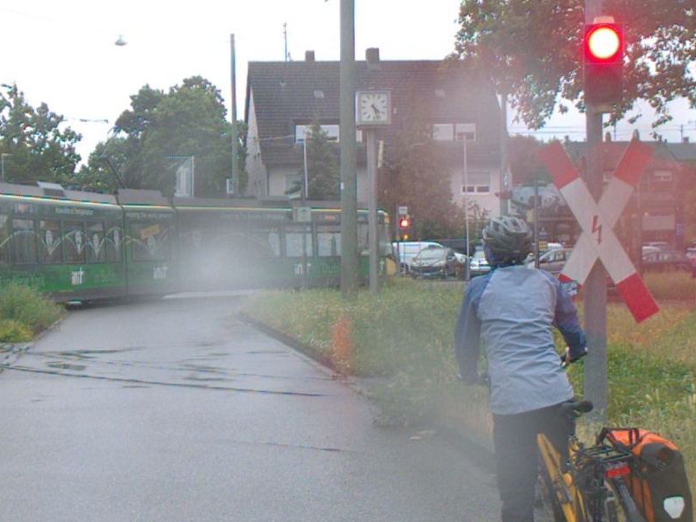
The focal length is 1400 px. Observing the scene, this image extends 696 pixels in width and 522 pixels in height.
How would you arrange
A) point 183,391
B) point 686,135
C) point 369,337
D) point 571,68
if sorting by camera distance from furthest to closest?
1. point 571,68
2. point 369,337
3. point 183,391
4. point 686,135

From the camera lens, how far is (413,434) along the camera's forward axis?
39.1ft

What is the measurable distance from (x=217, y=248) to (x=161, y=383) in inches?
1248

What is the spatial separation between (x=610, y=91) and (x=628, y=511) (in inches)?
1332

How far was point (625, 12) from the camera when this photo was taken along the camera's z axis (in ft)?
111

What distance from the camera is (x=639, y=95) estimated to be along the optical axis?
39276 mm

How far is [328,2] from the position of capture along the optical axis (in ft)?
91.6

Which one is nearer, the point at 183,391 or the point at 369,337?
the point at 183,391

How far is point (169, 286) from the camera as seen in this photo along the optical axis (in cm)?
4567

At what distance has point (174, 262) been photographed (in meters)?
46.0

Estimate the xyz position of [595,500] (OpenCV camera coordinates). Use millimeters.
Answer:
(953, 888, 5556)

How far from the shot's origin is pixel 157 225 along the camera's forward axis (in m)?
45.2

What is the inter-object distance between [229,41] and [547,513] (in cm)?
6470

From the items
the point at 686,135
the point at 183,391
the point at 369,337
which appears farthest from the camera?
the point at 369,337

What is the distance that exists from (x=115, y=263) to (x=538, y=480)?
37.1 meters

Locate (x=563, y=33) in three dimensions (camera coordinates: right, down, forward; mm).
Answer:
(5140, -5203, 34168)

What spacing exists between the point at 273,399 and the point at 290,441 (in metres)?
2.84

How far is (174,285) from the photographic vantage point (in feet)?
150

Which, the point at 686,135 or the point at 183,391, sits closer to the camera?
the point at 686,135

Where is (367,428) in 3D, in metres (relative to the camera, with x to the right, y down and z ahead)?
(0.16, 1.34, 11.89)

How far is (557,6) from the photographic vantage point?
35.3 meters

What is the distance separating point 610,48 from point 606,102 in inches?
223
